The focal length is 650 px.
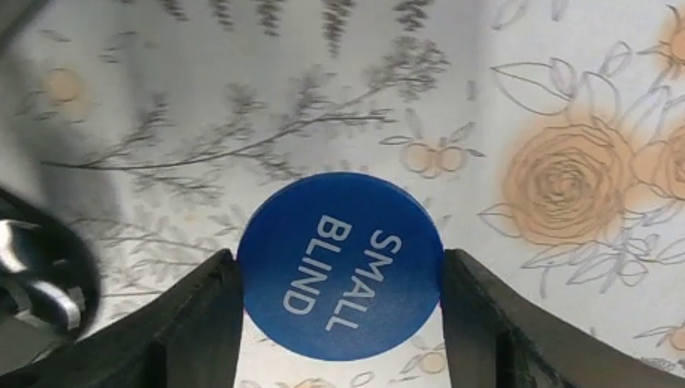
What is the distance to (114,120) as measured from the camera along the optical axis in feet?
0.617

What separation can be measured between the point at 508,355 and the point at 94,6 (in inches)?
5.71

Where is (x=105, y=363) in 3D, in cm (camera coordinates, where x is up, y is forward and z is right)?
(-2.2, 8.3, -3.0)

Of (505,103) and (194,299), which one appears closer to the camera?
(194,299)

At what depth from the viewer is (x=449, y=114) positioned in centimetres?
19.0

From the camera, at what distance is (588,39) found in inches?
7.16

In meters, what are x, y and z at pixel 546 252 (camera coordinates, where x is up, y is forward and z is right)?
(-0.019, 0.210, 0.066)

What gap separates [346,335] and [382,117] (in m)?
0.068

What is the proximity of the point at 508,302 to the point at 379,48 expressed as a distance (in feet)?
0.314

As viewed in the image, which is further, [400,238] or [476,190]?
[476,190]

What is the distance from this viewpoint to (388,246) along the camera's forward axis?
5.73 inches

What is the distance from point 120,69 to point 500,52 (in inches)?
4.25

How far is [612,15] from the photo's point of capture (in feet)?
0.589

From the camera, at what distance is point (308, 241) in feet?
0.476

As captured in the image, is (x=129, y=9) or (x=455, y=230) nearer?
(x=129, y=9)

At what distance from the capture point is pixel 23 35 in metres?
0.177

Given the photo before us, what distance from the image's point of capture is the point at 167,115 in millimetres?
188
